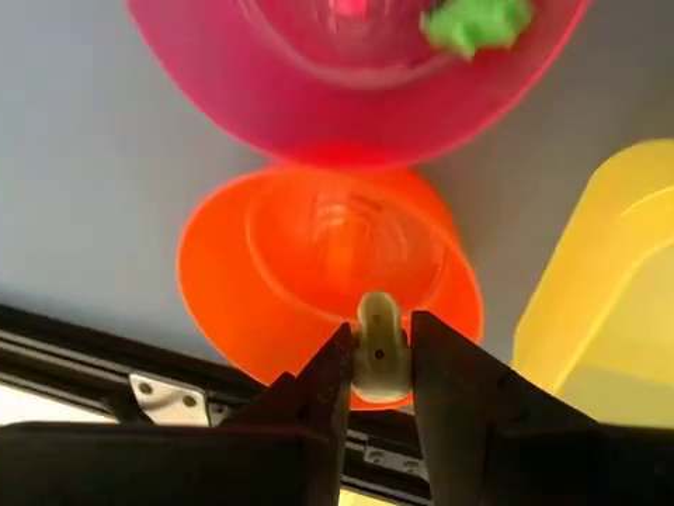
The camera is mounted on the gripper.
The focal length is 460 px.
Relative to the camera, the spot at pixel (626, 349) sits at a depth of 0.21 m.
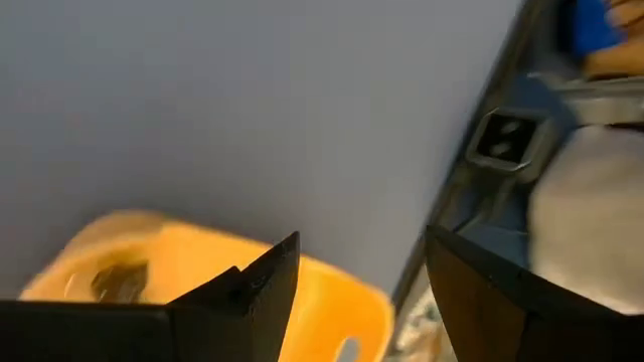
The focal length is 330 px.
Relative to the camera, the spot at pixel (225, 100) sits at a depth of 0.16 m.
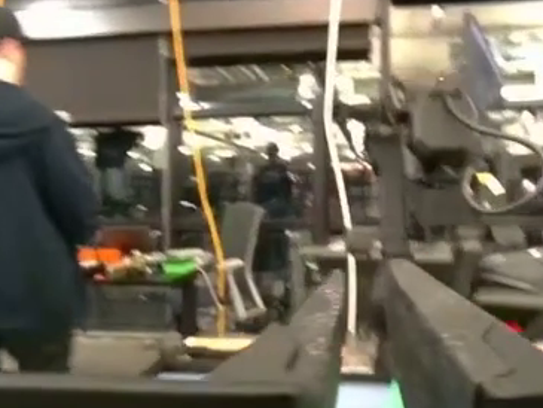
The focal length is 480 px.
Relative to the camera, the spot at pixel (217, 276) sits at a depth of 2.44 m.
